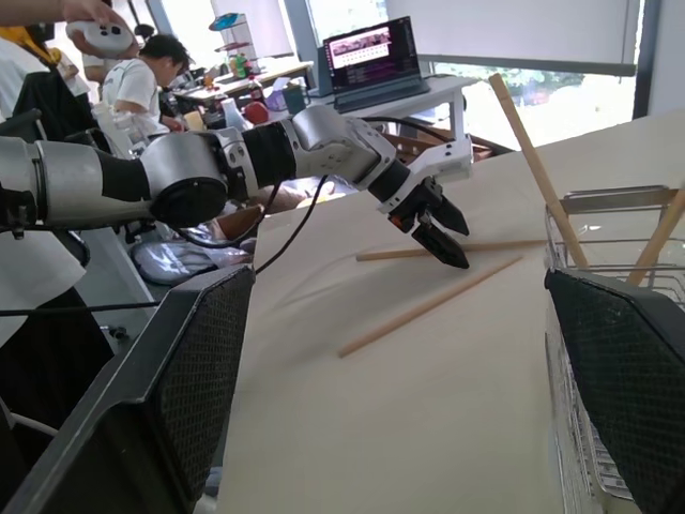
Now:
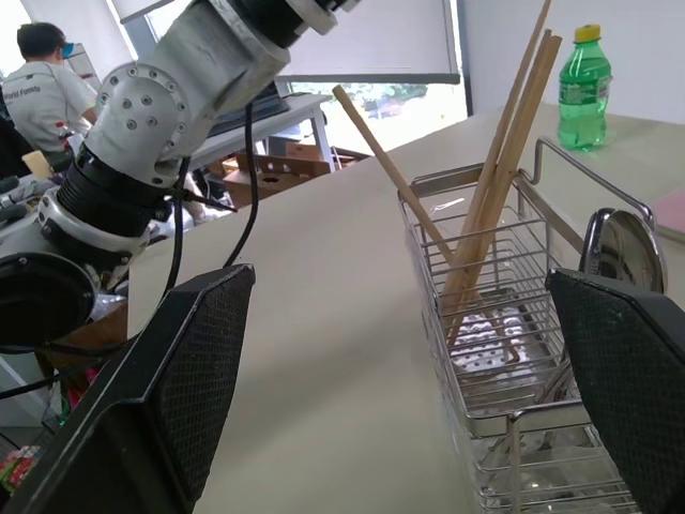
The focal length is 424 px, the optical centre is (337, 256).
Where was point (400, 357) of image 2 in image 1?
[511, 378]
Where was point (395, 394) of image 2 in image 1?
[499, 417]
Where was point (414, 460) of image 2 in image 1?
[509, 495]
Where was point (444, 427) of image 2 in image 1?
[550, 469]
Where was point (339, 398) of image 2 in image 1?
[438, 406]
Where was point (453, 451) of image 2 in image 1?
[556, 498]
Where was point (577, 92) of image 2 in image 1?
out of view
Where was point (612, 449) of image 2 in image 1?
on the gripper
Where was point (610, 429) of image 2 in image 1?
on the gripper
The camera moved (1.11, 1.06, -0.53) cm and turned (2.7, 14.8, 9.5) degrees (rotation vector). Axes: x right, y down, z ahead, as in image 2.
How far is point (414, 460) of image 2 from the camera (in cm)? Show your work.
Match in image 1: (509, 495)
Lens distortion: small
With the camera's turn undone = (509, 495) rotated by (-2.7, -14.8, -9.5) degrees = (430, 480)
Shift in y = 480 - 460 = 20 px
Pixels from centre = 480 - 256 = 224 px
Depth = (focal length · move down - pixels from centre · move ahead) / shift = (424 · 1.06 - 224 · (-0.53)) / 20 = (449.44 - (-118.72)) / 20 = 568.16 / 20 = 28.4 cm
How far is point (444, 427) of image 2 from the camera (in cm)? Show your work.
Match in image 1: (550, 469)
Lens distortion: small
With the camera's turn undone = (550, 469) rotated by (-2.7, -14.8, -9.5) degrees = (460, 445)
Shift in y = 445 - 427 = 18 px
Pixels from centre = 445 - 256 = 189 px
Depth = (focal length · move down - pixels from centre · move ahead) / shift = (424 · 1.06 - 189 · (-0.53)) / 18 = (449.44 - (-100.17)) / 18 = 549.61 / 18 = 30.5 cm
